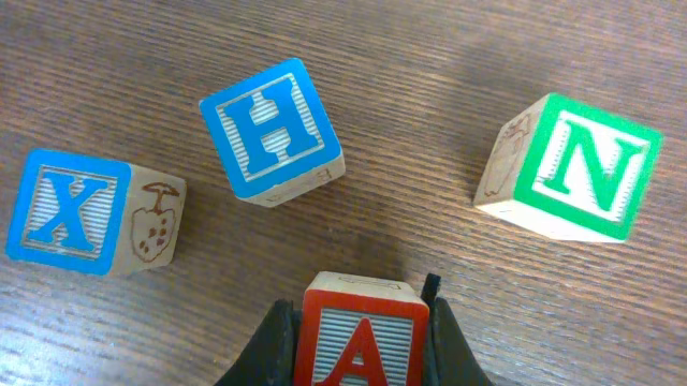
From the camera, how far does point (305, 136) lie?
88mm

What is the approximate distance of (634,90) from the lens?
0.12 m

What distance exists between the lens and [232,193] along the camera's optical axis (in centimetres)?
12.0

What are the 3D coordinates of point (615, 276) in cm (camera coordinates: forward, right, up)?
(11.1, 8.9, -2.7)

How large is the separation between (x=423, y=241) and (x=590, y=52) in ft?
0.29

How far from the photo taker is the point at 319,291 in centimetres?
7.5

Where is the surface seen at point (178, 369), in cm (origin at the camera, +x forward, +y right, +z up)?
(11.5, -5.4, -5.9)

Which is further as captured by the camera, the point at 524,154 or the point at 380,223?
the point at 380,223

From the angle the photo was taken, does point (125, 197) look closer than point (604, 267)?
Yes

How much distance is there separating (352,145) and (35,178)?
90mm

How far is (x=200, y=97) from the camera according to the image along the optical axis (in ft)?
0.41

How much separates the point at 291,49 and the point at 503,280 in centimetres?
10.7

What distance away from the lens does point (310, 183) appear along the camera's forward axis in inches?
4.15

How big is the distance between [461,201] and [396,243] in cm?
2.6

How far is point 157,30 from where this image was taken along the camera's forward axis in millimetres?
127

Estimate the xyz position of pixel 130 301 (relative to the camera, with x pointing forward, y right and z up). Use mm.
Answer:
(118, -72, -37)

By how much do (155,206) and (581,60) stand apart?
0.482 ft

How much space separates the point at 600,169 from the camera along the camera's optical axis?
3.34 inches

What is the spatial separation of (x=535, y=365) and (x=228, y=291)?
0.335 feet

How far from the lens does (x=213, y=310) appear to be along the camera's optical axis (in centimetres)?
11.6

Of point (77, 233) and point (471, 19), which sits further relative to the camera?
point (471, 19)
